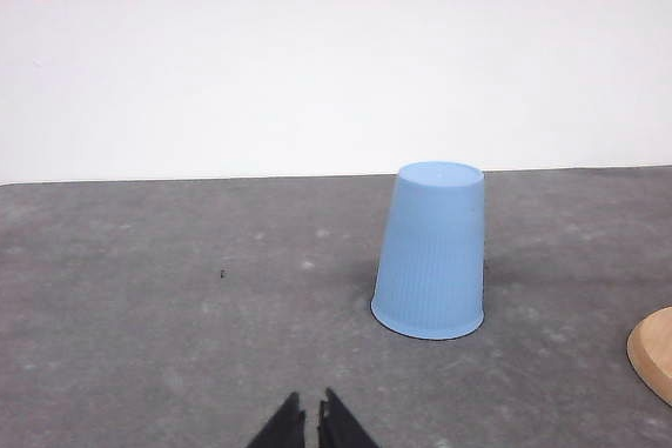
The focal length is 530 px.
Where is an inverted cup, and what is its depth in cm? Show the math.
Position in the image: (430, 251)
Edge pixels: (427, 339), (429, 161)
Apparent span = sqrt((429 - 427)^2 + (339 - 161)^2) = 178 px
True span: about 12.6 cm
Distance from the camera = focal length * true span / apparent span = 530 * 12.6 / 178 = 37.5 cm
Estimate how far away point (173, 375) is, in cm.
34.9
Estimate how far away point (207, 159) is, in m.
0.714
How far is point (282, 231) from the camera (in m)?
0.562
